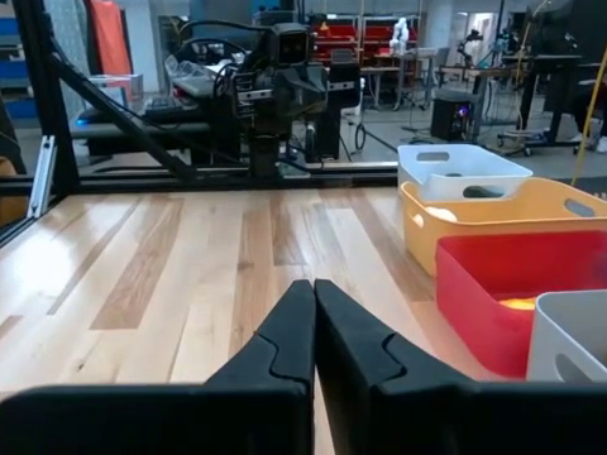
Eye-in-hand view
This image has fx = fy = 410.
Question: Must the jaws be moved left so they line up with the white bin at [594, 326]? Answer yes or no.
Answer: no

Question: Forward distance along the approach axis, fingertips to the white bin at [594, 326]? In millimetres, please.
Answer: 146 mm

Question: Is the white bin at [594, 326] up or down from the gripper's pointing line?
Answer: down

